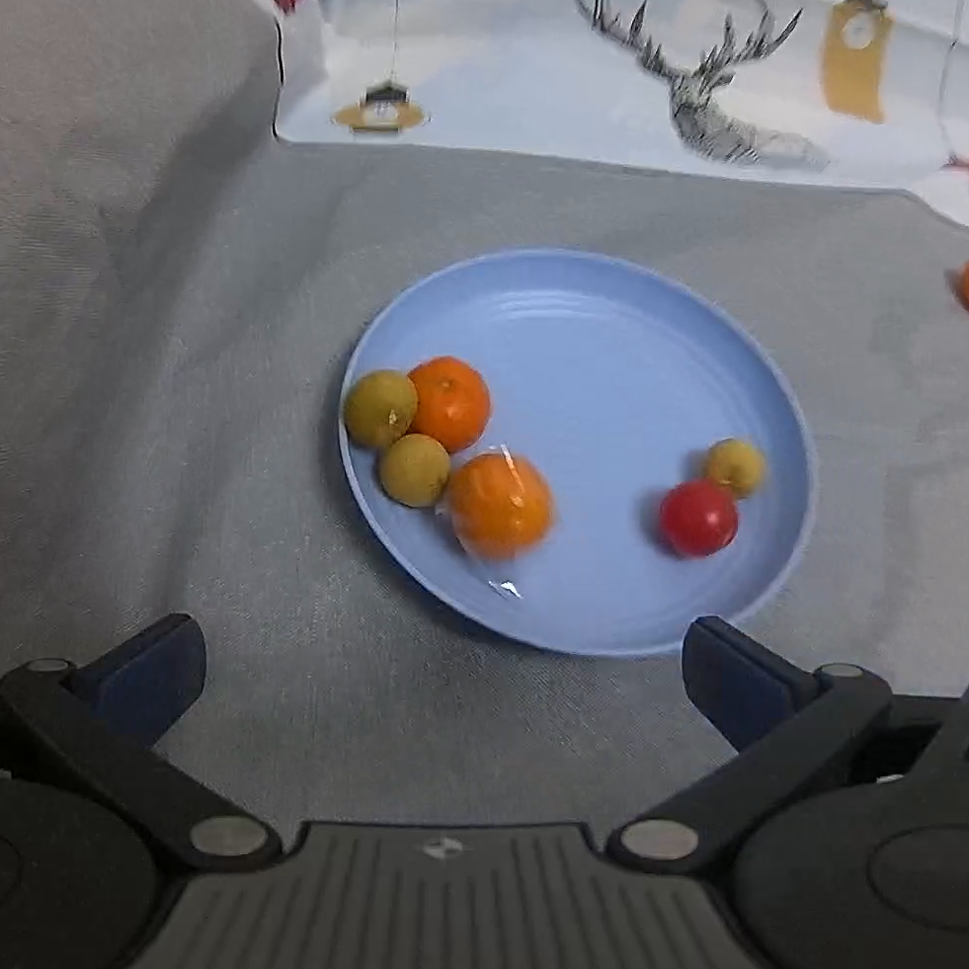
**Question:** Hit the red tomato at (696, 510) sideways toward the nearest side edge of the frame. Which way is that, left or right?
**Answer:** right

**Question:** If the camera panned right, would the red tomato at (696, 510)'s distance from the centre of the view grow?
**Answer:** no

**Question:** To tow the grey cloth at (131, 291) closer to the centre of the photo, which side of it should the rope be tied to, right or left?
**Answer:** right

